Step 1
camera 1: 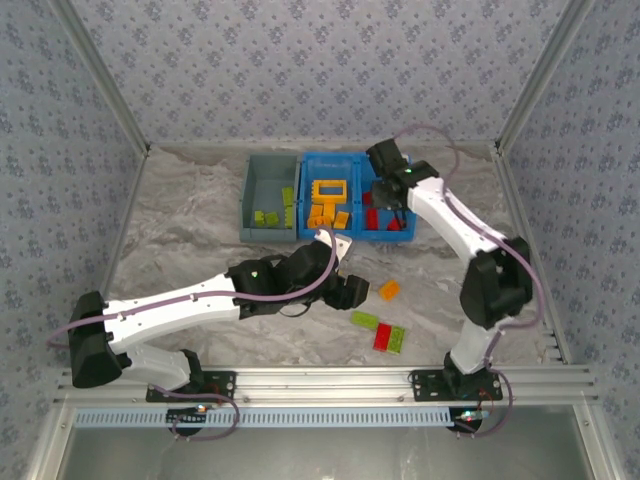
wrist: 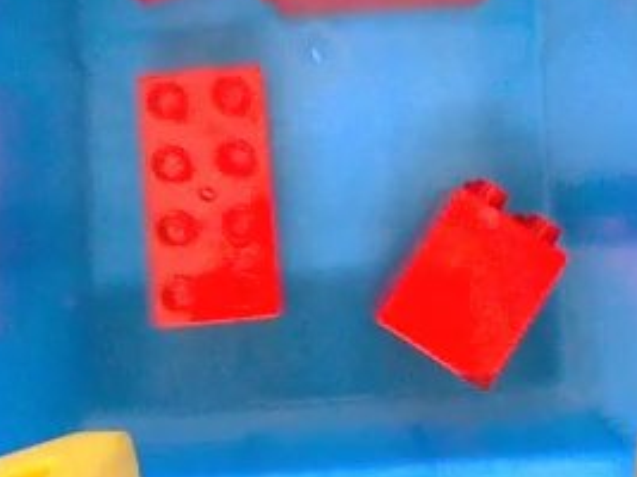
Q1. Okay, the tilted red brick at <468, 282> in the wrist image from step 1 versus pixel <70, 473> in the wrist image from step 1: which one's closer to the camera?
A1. Between the tilted red brick at <468, 282> in the wrist image from step 1 and pixel <70, 473> in the wrist image from step 1, the lens is nearest to pixel <70, 473> in the wrist image from step 1.

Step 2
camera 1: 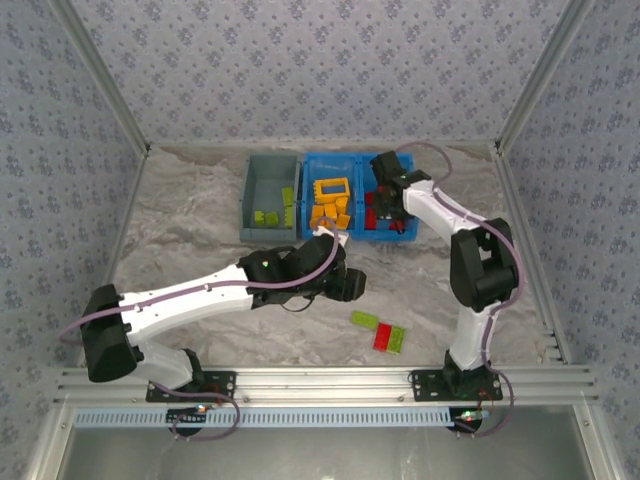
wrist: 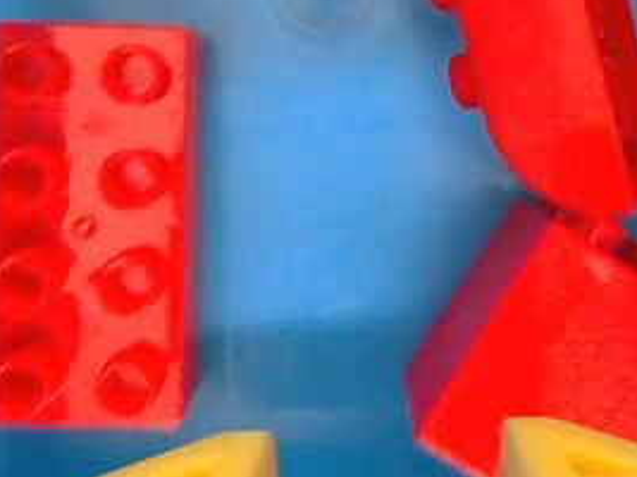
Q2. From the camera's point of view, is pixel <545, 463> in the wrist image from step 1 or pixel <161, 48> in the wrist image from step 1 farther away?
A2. Of the pair pixel <161, 48> in the wrist image from step 1 and pixel <545, 463> in the wrist image from step 1, the one farther out is pixel <161, 48> in the wrist image from step 1.

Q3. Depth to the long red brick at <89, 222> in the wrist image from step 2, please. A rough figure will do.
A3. The long red brick at <89, 222> in the wrist image from step 2 appears at a camera distance of 6 inches.

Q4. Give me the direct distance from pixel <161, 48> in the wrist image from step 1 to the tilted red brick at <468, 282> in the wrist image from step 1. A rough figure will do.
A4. The distance separating pixel <161, 48> in the wrist image from step 1 and the tilted red brick at <468, 282> in the wrist image from step 1 is roughly 4 inches.

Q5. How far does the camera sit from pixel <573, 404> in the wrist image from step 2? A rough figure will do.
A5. Seen from the camera, pixel <573, 404> in the wrist image from step 2 lies at a depth of 6 inches.

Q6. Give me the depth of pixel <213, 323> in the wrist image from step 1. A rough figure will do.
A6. Relative to the camera, pixel <213, 323> in the wrist image from step 1 sits at a depth of 10 inches.

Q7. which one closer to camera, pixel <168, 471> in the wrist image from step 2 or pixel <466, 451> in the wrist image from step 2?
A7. Measured from the camera, the closer of pixel <168, 471> in the wrist image from step 2 and pixel <466, 451> in the wrist image from step 2 is pixel <168, 471> in the wrist image from step 2.

